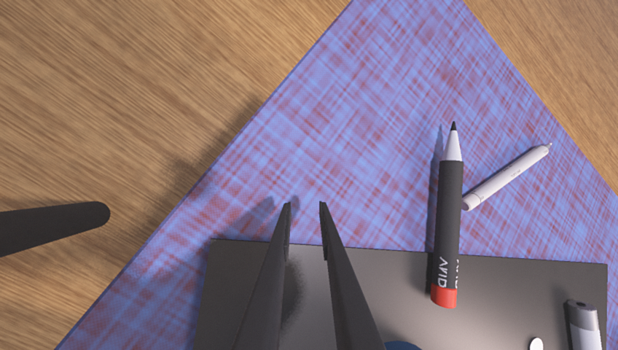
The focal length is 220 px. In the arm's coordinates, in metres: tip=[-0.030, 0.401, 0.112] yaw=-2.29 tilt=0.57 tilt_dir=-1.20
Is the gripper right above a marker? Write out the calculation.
Marker: pixel (447, 224)
Going straight down, the gripper lands at: (292, 203)
Offset right in the image ≈ 0.114 m
Offset up in the image ≈ -0.019 m
Image right, in the arm's axes = (cos(yaw), sin(yaw)) = (cos(-2.29), sin(-2.29)) = (-0.659, -0.752)
Image up, in the arm's axes = (-sin(yaw), cos(yaw)) = (0.752, -0.659)
Move = offset right × image right + offset up × image up = 0.114 × (-0.659, -0.752) + (-0.019) × (0.752, -0.659) = (-0.089, -0.073) m
New position = tip + move = (-0.030, 0.401) + (-0.089, -0.073) = (-0.119, 0.328) m
Length of the move = √((-0.089)² + (-0.073)²) = 0.115 m
Lined up (within 0.02 m)? 0.115 ≥ 0.02, so no
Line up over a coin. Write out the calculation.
Coin: pixel (535, 344)
Going straight down, the gripper lands at: (292, 203)
Offset right in the image ≈ 0.227 m
Offset up in the image ≈ -0.139 m
Image right, in the arm's axes = (cos(yaw), sin(yaw)) = (cos(-2.29), sin(-2.29)) = (-0.659, -0.752)
Image up, in the arm's axes = (-sin(yaw), cos(yaw)) = (0.752, -0.659)
Move = offset right × image right + offset up × image up = 0.227 × (-0.659, -0.752) + (-0.139) × (0.752, -0.659) = (-0.254, -0.079) m
New position = tip + move = (-0.030, 0.401) + (-0.254, -0.079) = (-0.284, 0.322) m
Length of the move = √((-0.254)² + (-0.079)²) = 0.266 m
Lined up before moving (within 0.02 m)? 0.266 ≥ 0.02, so no
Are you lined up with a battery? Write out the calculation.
Battery: pixel (584, 326)
Going straight down, the gripper lands at: (292, 203)
Offset right in the image ≈ 0.277 m
Offset up in the image ≈ -0.127 m
Image right, in the arm's axes = (cos(yaw), sin(yaw)) = (cos(-2.29), sin(-2.29)) = (-0.659, -0.752)
Image up, in the arm's axes = (-sin(yaw), cos(yaw)) = (0.752, -0.659)
Move = offset right × image right + offset up × image up = 0.277 × (-0.659, -0.752) + (-0.127) × (0.752, -0.659) = (-0.278, -0.125) m
New position = tip + move = (-0.030, 0.401) + (-0.278, -0.125) = (-0.308, 0.276) m
Length of the move = √((-0.278)² + (-0.125)²) = 0.305 m
Lined up (within 0.02 m)? 0.305 ≥ 0.02, so no
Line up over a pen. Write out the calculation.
Pen: pixel (503, 177)
Going straight down, the gripper lands at: (292, 203)
Offset right in the image ≈ 0.187 m
Offset up in the image ≈ 0.015 m
Image right, in the arm's axes = (cos(yaw), sin(yaw)) = (cos(-2.29), sin(-2.29)) = (-0.659, -0.752)
Image up, in the arm's axes = (-sin(yaw), cos(yaw)) = (0.752, -0.659)
Move = offset right × image right + offset up × image up = 0.187 × (-0.659, -0.752) + 0.015 × (0.752, -0.659) = (-0.112, -0.151) m
New position = tip + move = (-0.030, 0.401) + (-0.112, -0.151) = (-0.142, 0.250) m
Length of the move = √((-0.112)² + (-0.151)²) = 0.188 m
Lined up before moving (within 0.02 m)? 0.188 ≥ 0.02, so no
